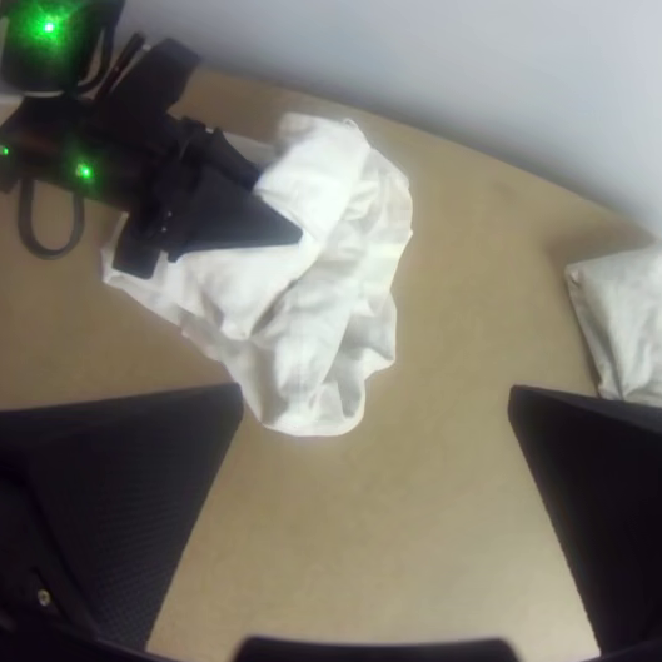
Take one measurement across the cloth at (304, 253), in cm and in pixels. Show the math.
True size: about 20.9 cm
Edge pixels: (211, 357), (388, 160)
Size in the image = sqrt((388 - 211)^2 + (357 - 160)^2) = 265 px
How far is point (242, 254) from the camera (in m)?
0.255
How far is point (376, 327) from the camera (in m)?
0.325
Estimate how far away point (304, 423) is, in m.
0.266
